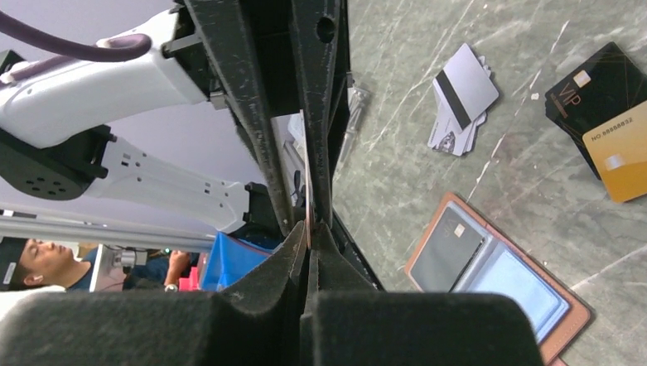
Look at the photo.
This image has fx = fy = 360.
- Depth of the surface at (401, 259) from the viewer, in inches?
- Estimated at 16.2 inches.
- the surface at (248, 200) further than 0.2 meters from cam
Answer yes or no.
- Yes.
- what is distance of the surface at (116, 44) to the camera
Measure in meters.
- It's roughly 0.272 meters from the lens.
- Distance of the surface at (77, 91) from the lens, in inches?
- The depth is 11.2 inches.
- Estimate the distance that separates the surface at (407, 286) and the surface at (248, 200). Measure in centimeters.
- Roughly 25.8 centimeters in a straight line.
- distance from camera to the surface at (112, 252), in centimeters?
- It's roughly 99.4 centimeters from the lens.
